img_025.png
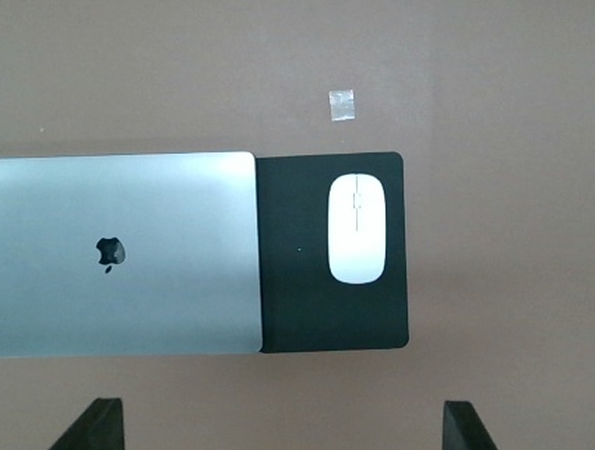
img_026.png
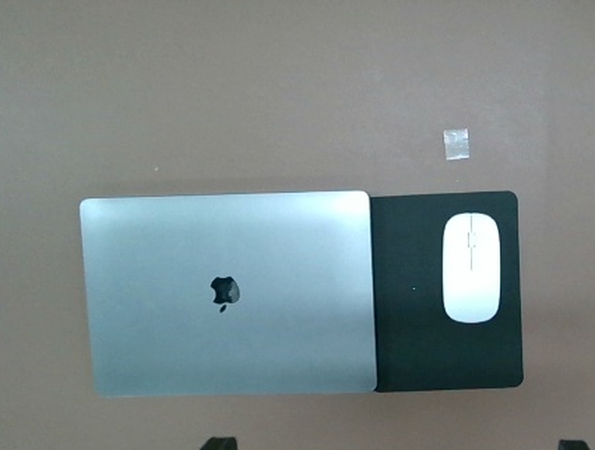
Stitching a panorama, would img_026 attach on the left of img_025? Yes.
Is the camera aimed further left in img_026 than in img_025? Yes.
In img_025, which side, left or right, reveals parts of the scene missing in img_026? Right.
